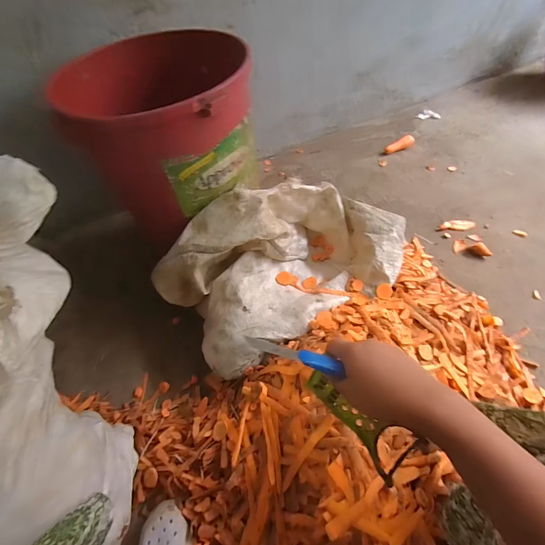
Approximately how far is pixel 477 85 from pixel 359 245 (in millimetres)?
1353

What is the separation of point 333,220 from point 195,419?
0.608 m

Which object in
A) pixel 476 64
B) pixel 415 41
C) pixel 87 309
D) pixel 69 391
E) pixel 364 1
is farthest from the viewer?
pixel 476 64

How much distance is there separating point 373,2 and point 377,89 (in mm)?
310

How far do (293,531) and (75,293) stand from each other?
0.900m

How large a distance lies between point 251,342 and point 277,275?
0.663 feet

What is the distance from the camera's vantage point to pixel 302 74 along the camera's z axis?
3.952ft

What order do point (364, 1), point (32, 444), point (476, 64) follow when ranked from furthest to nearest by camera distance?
1. point (476, 64)
2. point (364, 1)
3. point (32, 444)

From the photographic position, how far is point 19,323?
1.463 feet

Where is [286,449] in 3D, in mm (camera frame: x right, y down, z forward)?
(25, 311, 554)

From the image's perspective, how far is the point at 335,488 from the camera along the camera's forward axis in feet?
1.575

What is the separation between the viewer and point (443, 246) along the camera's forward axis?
3.281 ft

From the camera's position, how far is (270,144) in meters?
1.299

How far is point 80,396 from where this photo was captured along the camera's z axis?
0.762 meters

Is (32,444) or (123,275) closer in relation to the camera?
(32,444)

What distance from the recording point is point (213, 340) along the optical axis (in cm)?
71.4

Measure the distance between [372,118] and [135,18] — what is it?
104.0 centimetres

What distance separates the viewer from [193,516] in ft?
1.985

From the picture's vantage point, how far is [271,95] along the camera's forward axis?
1.193 metres

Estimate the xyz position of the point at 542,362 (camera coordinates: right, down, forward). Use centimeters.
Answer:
(65.8, 21.8, 76.9)

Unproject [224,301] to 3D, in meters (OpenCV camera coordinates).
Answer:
(-0.111, 0.067, 0.736)

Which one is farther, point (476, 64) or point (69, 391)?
point (476, 64)

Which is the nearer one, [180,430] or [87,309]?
[180,430]
